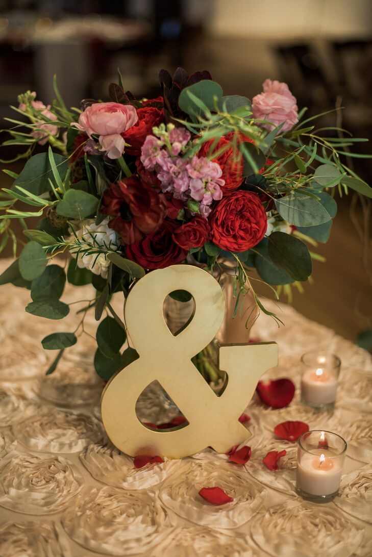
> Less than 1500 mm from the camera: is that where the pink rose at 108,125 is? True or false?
True
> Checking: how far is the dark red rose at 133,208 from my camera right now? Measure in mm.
977 mm
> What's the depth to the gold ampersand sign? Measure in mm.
1064 mm
